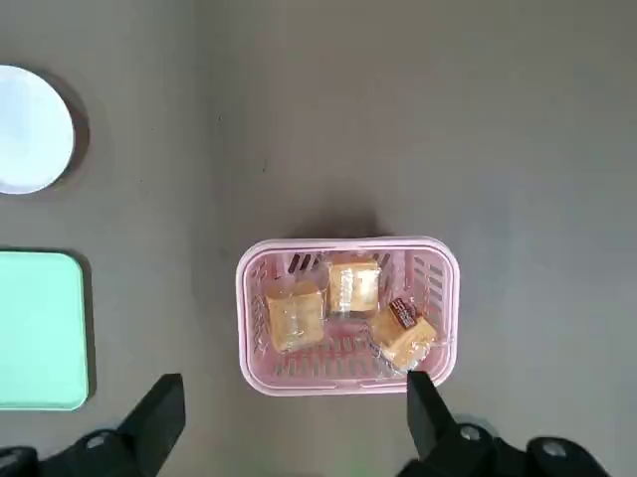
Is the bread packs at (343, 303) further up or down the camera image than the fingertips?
The bread packs at (343, 303) is further up in the camera image.

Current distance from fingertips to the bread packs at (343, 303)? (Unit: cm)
I'd put it at 37.6 cm.

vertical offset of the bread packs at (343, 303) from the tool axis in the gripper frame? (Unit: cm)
Move the gripper 7.5 cm down.

